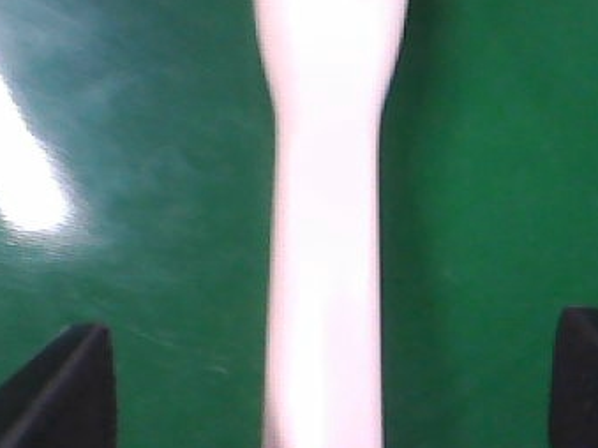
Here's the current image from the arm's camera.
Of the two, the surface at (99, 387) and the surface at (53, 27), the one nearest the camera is the surface at (99, 387).
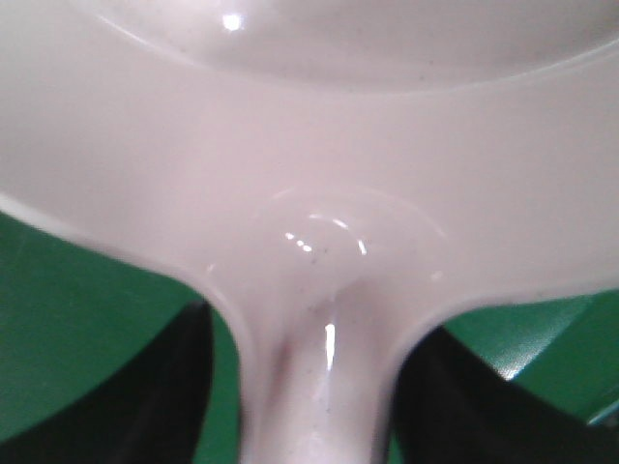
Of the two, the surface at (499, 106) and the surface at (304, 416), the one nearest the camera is the surface at (304, 416).
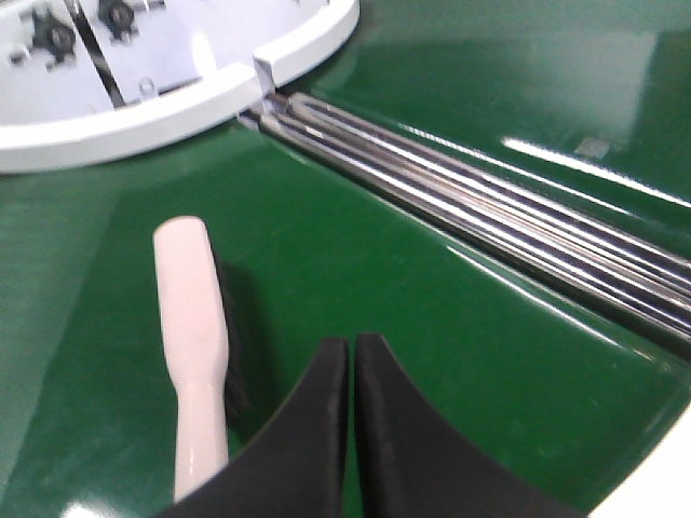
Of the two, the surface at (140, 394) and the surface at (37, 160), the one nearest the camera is the surface at (140, 394).
